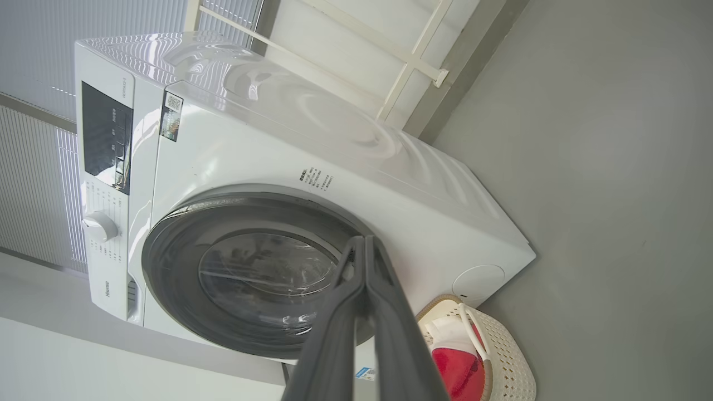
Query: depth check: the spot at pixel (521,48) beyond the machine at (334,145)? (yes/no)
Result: yes
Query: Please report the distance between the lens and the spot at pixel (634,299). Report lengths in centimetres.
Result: 38.9
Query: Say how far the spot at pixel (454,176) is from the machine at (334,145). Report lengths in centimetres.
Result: 38.0
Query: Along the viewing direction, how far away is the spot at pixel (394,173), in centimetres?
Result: 50.5
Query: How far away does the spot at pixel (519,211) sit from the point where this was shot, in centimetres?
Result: 65.4
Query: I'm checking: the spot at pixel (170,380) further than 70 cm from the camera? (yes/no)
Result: yes
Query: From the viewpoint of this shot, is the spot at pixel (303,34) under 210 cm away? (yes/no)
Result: yes
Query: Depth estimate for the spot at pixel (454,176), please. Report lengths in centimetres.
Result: 71.6
